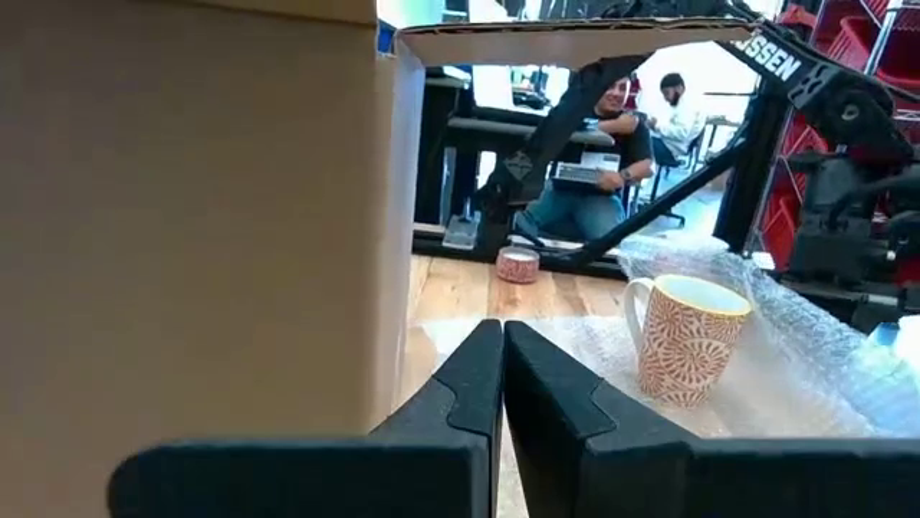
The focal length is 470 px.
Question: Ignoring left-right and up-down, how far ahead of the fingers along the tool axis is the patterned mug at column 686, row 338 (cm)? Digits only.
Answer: 26.1

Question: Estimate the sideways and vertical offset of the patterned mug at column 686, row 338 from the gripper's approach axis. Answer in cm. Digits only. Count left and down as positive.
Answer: -18.2, 14.3

